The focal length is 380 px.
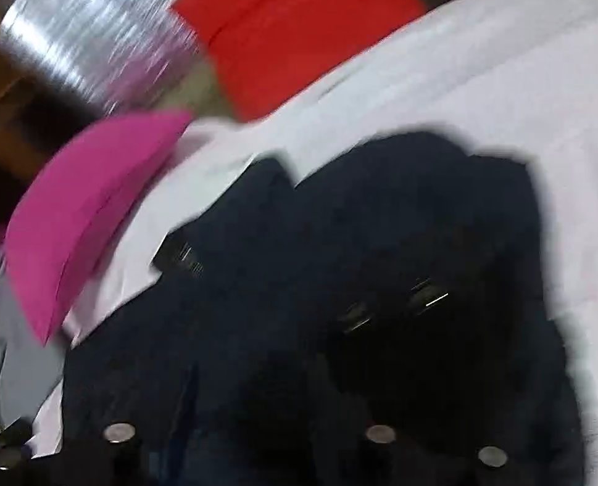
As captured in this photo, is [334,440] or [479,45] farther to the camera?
[479,45]

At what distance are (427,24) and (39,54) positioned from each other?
870mm

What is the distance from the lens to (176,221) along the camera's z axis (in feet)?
1.64

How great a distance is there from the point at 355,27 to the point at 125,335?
0.55 m

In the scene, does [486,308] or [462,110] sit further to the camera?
[462,110]

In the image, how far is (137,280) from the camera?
1.708ft

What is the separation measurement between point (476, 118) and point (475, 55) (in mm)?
110

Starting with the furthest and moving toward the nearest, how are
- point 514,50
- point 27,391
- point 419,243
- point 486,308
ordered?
point 27,391 > point 514,50 > point 419,243 > point 486,308

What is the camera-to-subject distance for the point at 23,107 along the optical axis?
731 mm

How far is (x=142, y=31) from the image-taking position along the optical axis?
71.5 cm

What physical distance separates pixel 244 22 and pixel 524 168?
589 mm

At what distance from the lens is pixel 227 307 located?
0.30 meters

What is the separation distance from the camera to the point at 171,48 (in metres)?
0.76

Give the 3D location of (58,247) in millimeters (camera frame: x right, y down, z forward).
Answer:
(-324, 3, 442)

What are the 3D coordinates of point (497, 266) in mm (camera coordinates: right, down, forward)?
(97, 10, 167)

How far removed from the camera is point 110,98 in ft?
2.71

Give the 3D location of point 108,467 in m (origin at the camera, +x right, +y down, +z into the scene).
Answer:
(-0.040, 0.049, 0.064)

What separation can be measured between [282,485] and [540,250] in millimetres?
185

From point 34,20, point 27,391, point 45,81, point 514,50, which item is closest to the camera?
point 514,50

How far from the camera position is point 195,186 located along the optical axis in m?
0.51

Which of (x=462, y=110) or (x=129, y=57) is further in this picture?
(x=129, y=57)

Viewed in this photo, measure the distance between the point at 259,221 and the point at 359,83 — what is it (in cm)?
24.1

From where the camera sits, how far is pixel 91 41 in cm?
70.6
